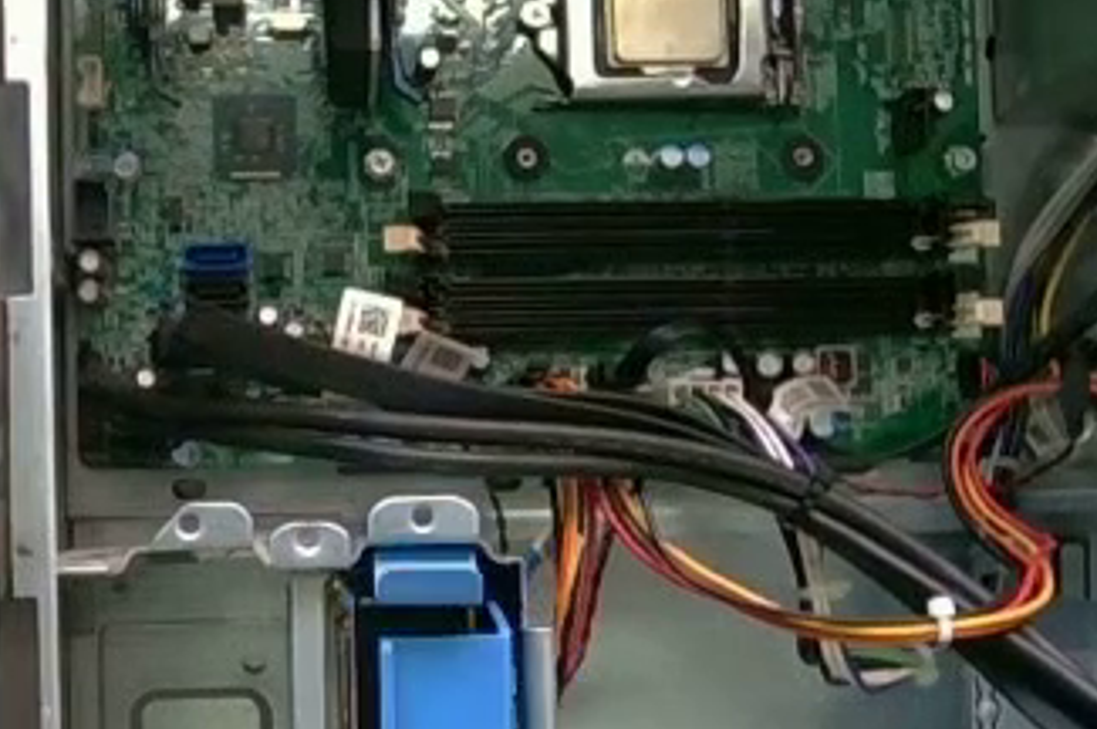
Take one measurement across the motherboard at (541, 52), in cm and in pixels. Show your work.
Actual size ≈ 24.6 cm
Edges: (72, 52), (980, 52)
Size in pixels = 980 - 72 = 908 px
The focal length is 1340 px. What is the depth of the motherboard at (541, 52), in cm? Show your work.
Depth = focal length * actual size / size in pixels = 1340 * 24.6 / 908 = 36.3 cm
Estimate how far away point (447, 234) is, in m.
0.346
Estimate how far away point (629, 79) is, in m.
0.354
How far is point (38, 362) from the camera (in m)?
0.197
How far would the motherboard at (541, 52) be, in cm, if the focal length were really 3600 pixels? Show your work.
Depth = focal length * actual size / size in pixels = 3600 * 24.6 / 908 = 97.5 cm
